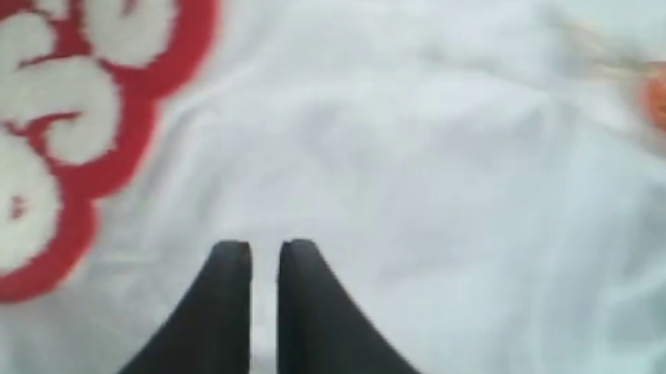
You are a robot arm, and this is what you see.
The remaining forward travel before the fingers are even with the cloth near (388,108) is 92 millimeters.
Compared with the jaws, the cloth is off to the right.
